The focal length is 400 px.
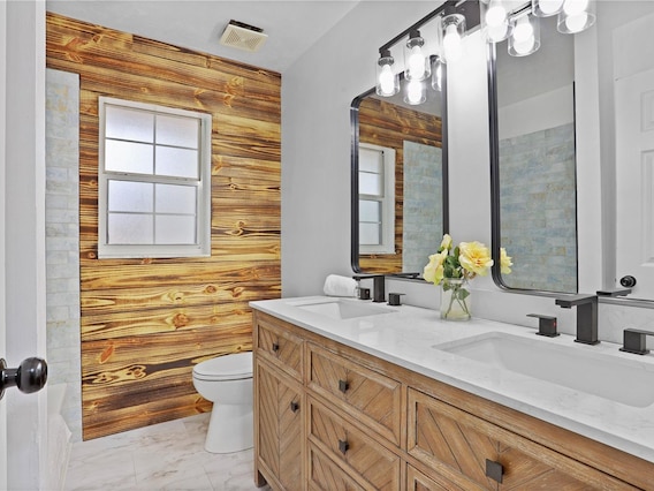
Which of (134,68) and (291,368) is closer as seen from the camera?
(291,368)

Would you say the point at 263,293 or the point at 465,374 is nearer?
the point at 465,374

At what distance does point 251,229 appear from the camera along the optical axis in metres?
2.97

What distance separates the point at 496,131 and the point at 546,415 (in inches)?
44.2

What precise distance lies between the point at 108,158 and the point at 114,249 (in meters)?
0.57

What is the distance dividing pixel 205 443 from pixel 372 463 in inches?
61.3

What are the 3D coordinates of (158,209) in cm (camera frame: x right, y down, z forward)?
(-112, -24, 272)

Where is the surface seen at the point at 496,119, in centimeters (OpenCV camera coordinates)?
(64, -48, 151)

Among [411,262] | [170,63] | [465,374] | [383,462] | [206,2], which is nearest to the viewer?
[465,374]

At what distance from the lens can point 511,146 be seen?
1.46 m

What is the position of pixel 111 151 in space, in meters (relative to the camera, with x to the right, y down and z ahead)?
(-1.35, -0.59, 2.56)

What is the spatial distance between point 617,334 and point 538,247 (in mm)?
356

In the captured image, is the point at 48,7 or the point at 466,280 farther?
the point at 48,7

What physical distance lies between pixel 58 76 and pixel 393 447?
2627 millimetres

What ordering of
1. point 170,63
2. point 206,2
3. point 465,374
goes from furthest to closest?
point 170,63
point 206,2
point 465,374

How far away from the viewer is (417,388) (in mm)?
984

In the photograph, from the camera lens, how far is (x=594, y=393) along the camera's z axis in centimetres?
103

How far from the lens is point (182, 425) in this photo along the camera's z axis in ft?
8.52

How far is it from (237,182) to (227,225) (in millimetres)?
319

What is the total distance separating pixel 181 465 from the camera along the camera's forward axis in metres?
2.15

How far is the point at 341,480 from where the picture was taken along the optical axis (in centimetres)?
128

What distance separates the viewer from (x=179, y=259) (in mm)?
2706

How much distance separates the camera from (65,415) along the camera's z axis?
2.36 meters
